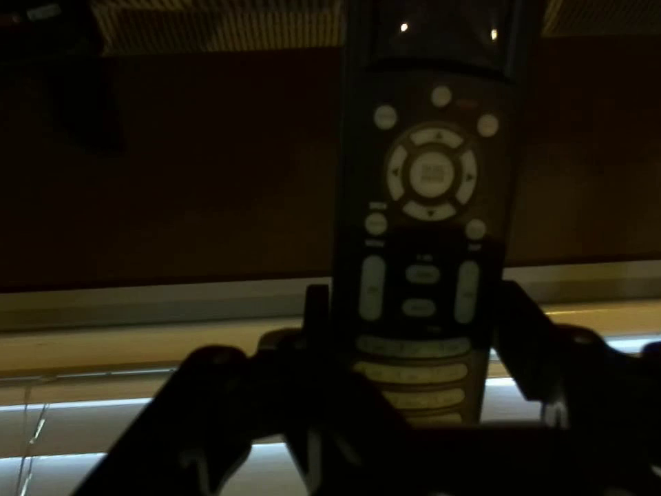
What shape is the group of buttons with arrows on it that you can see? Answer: A round ring
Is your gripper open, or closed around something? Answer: Closed around something
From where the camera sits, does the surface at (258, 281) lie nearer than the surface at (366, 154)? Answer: Nope.
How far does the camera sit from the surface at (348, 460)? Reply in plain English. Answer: Close to 0.085 m.
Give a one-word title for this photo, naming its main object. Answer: Remote
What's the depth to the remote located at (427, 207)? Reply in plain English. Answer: About 0.133 m from the camera.
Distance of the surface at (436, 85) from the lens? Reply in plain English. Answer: Depth: 0.126 m.
